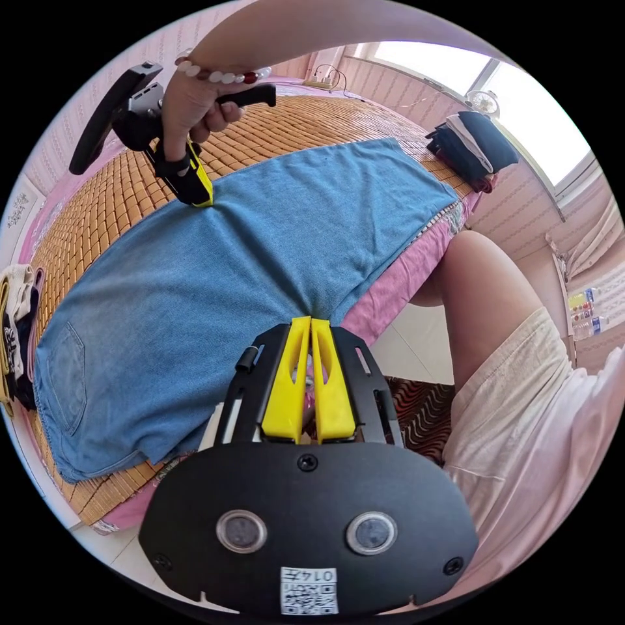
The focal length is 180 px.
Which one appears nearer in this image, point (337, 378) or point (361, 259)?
point (337, 378)

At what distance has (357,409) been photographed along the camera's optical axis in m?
0.067

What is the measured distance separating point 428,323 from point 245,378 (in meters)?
1.005

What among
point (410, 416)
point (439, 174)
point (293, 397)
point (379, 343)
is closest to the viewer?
point (293, 397)

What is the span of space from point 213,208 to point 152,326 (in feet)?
0.530

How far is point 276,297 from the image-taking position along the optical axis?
178mm

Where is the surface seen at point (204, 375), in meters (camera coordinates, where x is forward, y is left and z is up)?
(0.138, 0.096, -0.050)

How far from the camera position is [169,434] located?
107 millimetres

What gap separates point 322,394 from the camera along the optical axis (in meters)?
0.073

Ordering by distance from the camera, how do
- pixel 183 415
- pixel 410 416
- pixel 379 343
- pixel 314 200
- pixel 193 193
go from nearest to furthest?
pixel 183 415
pixel 193 193
pixel 314 200
pixel 410 416
pixel 379 343

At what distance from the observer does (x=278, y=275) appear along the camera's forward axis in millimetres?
182

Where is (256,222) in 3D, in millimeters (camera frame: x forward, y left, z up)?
(193, 68, 112)

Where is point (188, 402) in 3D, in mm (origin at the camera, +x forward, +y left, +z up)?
(124, 107, -70)

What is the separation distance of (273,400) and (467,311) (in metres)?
0.312

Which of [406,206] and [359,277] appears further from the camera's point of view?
[406,206]

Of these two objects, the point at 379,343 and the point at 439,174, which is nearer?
the point at 439,174

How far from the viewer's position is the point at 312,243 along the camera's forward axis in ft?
0.658

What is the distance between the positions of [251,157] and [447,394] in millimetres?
545

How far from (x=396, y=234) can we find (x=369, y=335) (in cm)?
15.1

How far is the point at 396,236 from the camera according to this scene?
232mm

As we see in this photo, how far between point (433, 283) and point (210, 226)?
44.0 centimetres

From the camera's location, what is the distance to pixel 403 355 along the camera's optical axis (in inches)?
30.37

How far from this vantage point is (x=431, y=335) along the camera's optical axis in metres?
0.843
